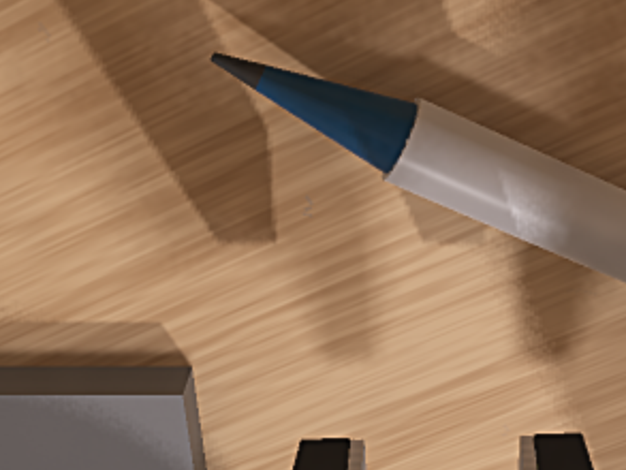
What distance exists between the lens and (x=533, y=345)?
0.131 metres

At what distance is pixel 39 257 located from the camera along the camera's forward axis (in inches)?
5.20

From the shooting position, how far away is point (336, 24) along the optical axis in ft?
0.362

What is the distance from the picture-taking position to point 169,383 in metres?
0.137

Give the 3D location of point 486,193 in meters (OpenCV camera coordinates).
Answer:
(0.019, -0.004, 0.108)

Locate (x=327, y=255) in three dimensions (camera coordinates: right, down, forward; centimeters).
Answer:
(0.2, 0.2, 12.7)

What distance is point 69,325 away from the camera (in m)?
0.137

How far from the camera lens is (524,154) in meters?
0.109

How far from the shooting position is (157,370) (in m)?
0.139

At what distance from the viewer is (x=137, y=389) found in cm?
13.6

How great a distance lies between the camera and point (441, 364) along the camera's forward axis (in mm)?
135
